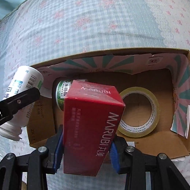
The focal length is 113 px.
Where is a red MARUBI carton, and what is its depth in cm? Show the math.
Position in the image: (92, 126)
Endpoints: (63, 125), (115, 133)
Apparent span = sqrt((115 - 63)**2 + (133 - 125)**2) = 53 px
Actual span ~ 4.0 cm
Depth = focal length * actual span / apparent span = 113 * 4.0 / 53 = 8.5 cm
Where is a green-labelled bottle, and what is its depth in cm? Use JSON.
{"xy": [62, 91], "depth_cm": 20.7}
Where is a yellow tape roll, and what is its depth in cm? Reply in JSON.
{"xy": [138, 113], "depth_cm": 22.1}
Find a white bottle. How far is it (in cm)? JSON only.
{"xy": [24, 78], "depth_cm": 13.8}
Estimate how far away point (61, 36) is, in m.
0.288
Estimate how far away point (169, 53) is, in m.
0.121
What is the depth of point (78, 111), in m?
0.075
